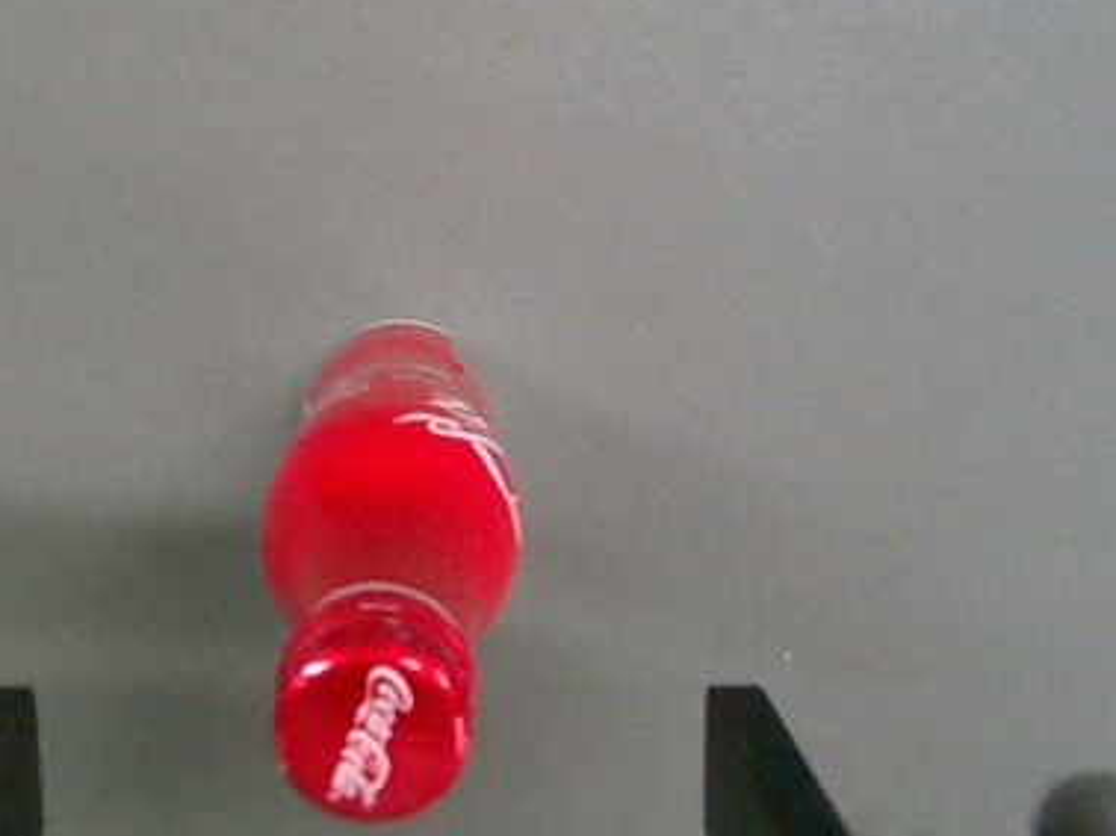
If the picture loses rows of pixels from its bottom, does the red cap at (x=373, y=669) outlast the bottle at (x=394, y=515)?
No

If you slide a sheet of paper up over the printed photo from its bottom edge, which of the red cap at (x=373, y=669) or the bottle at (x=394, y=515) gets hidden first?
The red cap

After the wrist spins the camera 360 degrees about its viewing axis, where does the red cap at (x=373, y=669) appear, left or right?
Left

